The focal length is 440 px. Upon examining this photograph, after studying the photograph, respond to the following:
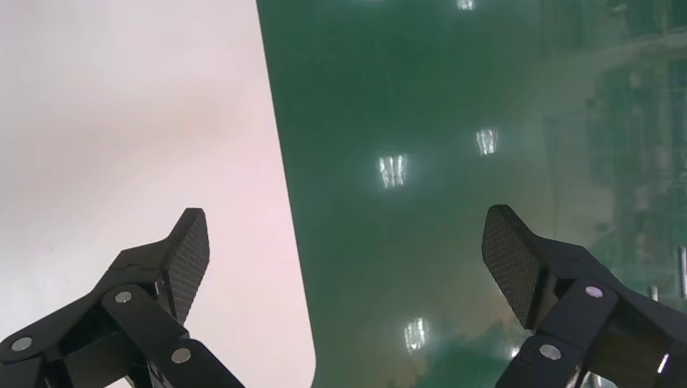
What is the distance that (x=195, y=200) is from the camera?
338 millimetres

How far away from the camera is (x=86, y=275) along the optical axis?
0.284 m

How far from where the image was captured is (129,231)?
30.4cm

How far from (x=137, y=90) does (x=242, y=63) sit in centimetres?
9.5

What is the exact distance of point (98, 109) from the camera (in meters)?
0.290

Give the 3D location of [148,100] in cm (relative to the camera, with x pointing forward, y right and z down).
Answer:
(31.3, -14.3, -6.9)

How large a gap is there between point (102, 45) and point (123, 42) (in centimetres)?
1.5

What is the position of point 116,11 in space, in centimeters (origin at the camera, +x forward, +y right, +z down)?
(29.8, -15.9, -12.8)

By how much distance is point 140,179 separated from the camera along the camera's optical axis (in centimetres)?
31.0

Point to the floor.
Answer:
[415, 70]

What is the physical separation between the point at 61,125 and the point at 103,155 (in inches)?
1.22

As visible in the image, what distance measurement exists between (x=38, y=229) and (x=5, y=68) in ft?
0.330

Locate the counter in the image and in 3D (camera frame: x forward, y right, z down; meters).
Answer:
(72,101), at (0.279, -0.179, -0.061)

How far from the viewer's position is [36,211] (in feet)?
0.873

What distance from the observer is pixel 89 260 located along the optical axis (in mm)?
286

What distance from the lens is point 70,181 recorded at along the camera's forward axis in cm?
27.9
